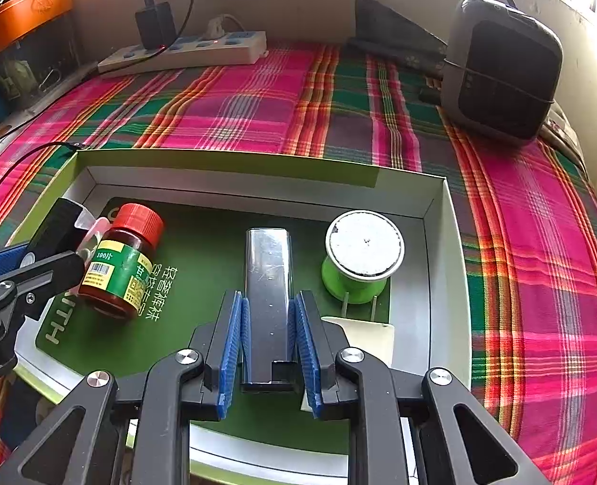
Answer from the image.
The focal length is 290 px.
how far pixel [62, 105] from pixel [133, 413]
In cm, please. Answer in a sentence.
distance from pixel [62, 105] to pixel [133, 413] is roughly 44.7 cm
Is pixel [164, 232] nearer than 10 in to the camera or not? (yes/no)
Yes
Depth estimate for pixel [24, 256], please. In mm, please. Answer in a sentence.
The estimated depth of pixel [24, 256] from the camera is 104 mm.
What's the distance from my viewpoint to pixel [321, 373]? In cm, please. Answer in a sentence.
Relative to the camera, pixel [321, 373] sits at a depth of 7.5 cm.
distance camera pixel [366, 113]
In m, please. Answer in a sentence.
From the lens, pixel [366, 113] is about 0.241 m away.
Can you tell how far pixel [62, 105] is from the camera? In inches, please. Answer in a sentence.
Pixel [62, 105] appears at a camera distance of 11.3 in.
